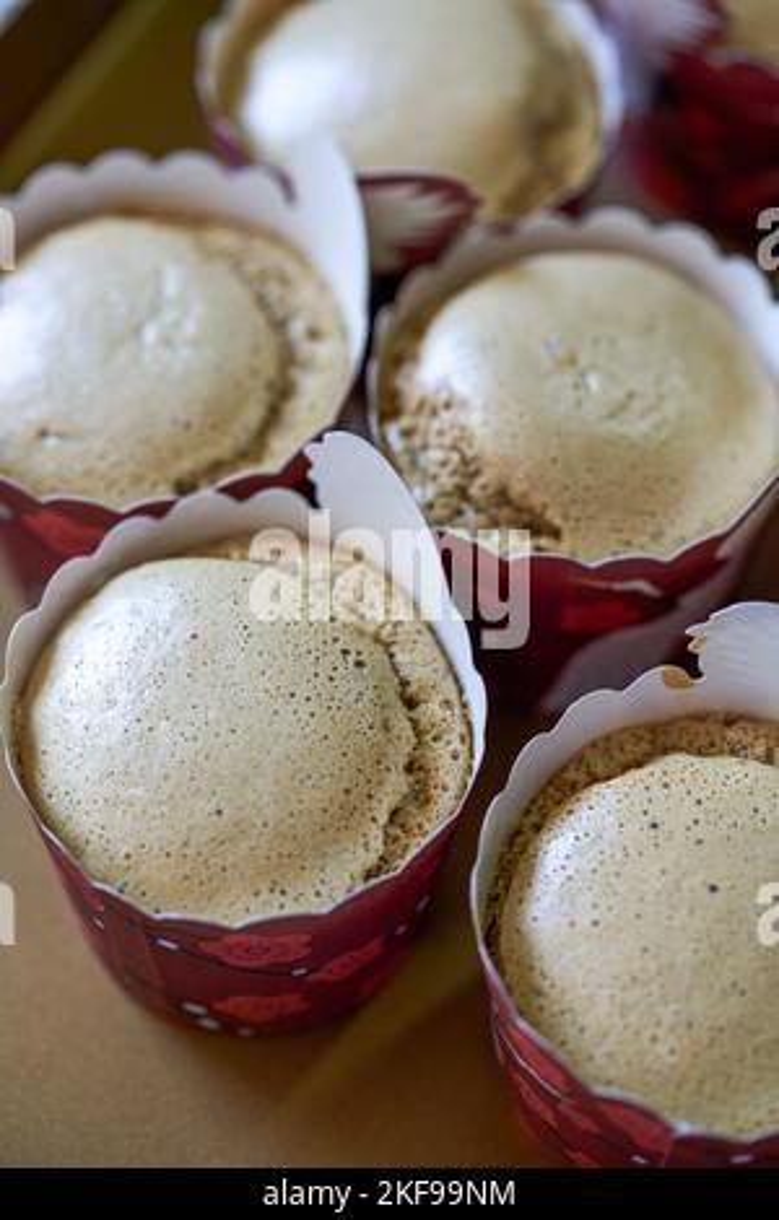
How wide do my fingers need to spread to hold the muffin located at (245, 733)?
6.3 cm
